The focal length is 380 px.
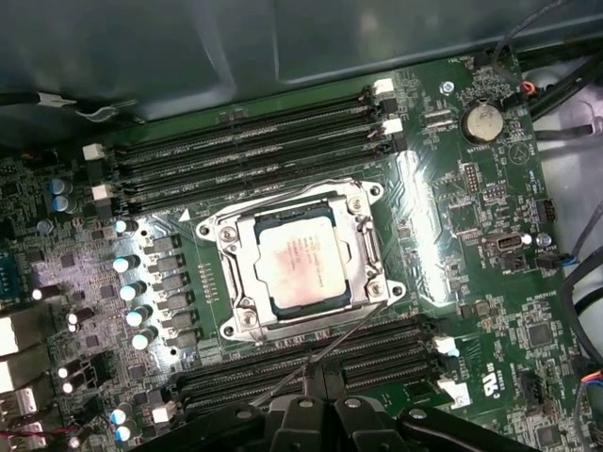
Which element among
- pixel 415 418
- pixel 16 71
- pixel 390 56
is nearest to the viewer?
pixel 415 418

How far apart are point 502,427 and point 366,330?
0.100 metres

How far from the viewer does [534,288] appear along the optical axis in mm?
212

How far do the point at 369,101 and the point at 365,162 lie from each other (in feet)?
0.105

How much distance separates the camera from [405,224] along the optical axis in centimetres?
20.8

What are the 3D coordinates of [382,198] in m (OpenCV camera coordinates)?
(0.046, -0.018, 0.207)

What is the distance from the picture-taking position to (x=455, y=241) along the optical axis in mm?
209

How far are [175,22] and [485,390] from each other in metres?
0.235

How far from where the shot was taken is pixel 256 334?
203 mm

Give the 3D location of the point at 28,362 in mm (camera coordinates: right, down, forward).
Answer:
(-136, 66, 185)

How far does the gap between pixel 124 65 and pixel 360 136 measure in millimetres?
116

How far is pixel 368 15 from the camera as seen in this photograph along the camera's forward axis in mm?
147

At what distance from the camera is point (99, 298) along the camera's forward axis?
20.2 centimetres

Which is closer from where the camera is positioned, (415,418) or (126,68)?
(415,418)

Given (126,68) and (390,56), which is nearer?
(126,68)

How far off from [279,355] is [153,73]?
0.498 feet

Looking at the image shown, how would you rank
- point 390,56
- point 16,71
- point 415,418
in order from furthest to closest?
point 390,56 → point 16,71 → point 415,418

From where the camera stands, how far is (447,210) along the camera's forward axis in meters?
0.209

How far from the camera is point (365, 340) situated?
204 mm

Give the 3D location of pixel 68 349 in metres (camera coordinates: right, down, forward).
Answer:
(-0.126, 0.065, 0.201)

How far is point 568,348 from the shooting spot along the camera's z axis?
0.213 metres

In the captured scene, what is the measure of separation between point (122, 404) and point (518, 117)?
27.2cm

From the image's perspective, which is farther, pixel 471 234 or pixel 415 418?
pixel 471 234
